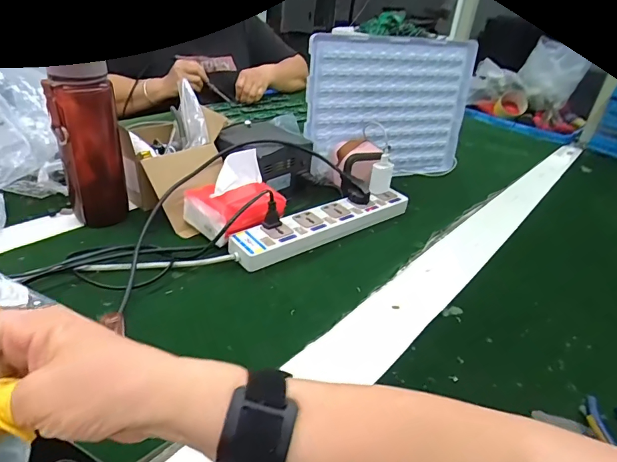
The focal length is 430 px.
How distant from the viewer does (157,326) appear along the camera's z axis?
470mm

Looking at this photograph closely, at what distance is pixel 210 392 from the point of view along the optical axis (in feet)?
0.744

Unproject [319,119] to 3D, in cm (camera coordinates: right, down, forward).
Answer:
(2.0, -19.8, 77.0)

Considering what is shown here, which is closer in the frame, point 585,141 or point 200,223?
point 200,223

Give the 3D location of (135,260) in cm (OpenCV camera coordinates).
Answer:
(-21.0, 3.6, 52.8)

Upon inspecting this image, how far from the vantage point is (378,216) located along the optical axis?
2.268ft

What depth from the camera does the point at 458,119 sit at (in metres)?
0.864

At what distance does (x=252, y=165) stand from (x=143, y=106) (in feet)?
2.159

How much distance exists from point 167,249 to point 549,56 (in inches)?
43.97

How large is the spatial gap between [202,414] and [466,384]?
32.2 centimetres

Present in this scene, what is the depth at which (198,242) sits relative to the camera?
1.997 ft

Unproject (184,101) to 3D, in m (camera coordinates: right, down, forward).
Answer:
(-0.210, -0.220, 0.737)

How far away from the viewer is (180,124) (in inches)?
29.24

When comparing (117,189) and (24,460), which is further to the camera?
(117,189)

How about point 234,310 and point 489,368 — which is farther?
point 234,310

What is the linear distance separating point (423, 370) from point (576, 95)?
3.519 ft

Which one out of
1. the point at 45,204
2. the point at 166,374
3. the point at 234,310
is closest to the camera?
the point at 166,374

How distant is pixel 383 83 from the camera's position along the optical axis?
2.575ft

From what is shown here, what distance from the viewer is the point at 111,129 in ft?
1.897

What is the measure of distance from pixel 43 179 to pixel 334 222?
41.3 centimetres

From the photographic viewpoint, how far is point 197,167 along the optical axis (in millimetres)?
665

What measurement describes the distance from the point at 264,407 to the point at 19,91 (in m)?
0.572

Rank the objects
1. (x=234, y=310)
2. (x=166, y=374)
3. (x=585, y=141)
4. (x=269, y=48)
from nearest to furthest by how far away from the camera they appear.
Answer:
(x=166, y=374), (x=234, y=310), (x=585, y=141), (x=269, y=48)
